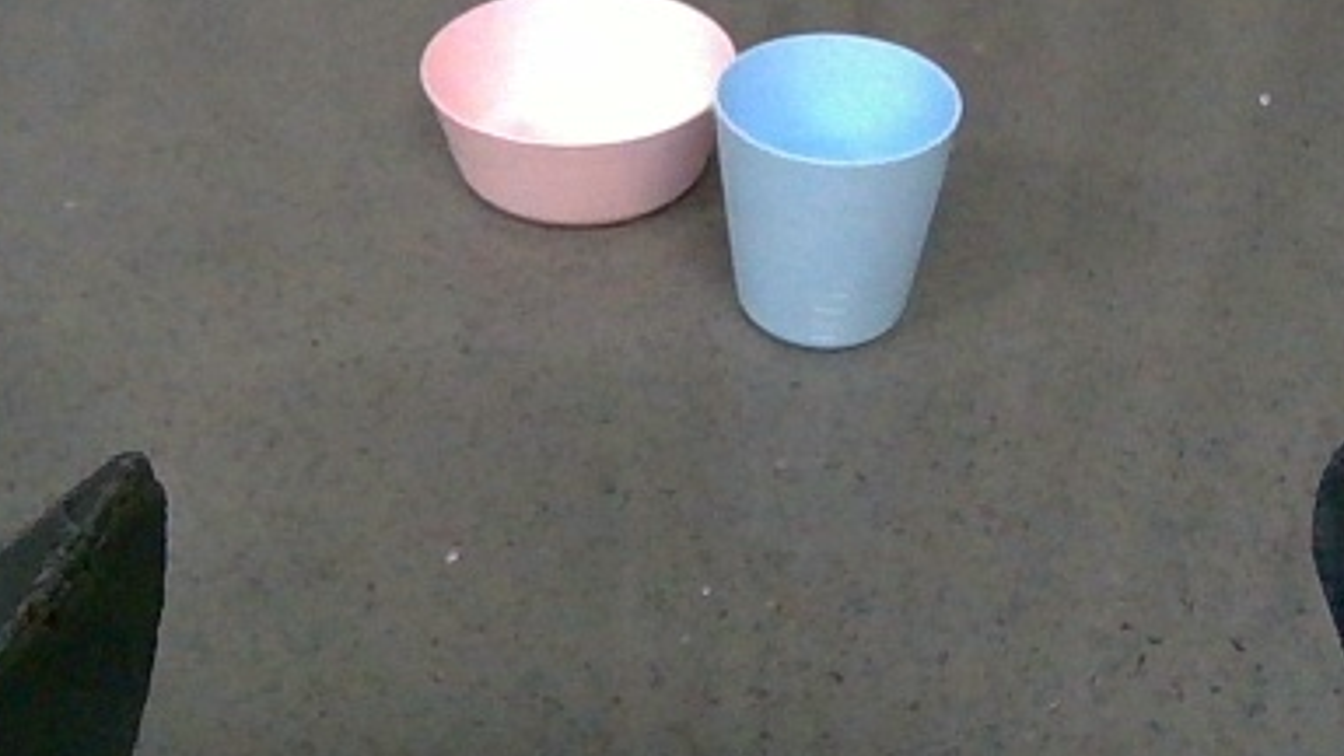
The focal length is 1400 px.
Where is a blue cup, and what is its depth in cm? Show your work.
Location: (841, 124)
Edges: (840, 36), (840, 348)
Span in the image = 348 − 36 = 312 px
Physical span ≈ 10.4 cm
Distance from the camera = focal length × physical span / span in the image = 1400 × 10.4 / 312 = 46.7 cm
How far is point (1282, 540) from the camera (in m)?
0.39
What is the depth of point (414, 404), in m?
0.45
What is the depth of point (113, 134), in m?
0.58
